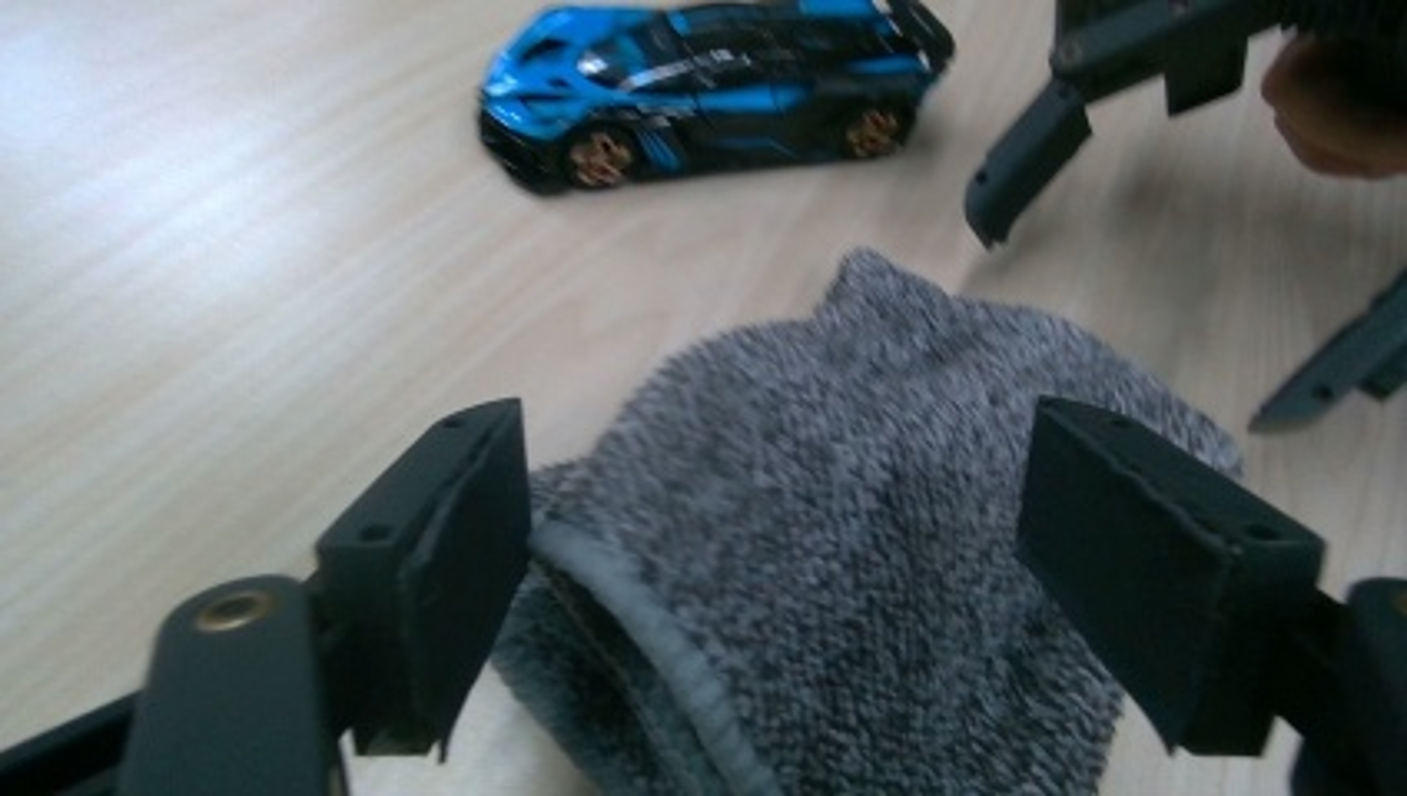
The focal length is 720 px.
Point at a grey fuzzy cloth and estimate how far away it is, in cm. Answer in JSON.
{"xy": [788, 635], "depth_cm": 11.8}
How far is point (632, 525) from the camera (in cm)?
10.0
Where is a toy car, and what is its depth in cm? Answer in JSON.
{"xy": [632, 91], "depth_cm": 21.3}
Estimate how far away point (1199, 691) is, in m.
0.067
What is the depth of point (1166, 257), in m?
0.228
